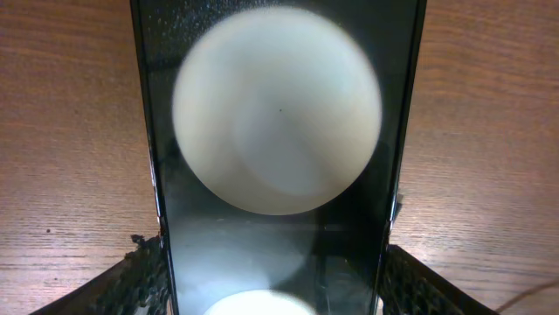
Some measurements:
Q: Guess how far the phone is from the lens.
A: approx. 8.7 cm
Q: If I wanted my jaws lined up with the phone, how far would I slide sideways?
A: 0.6 cm right
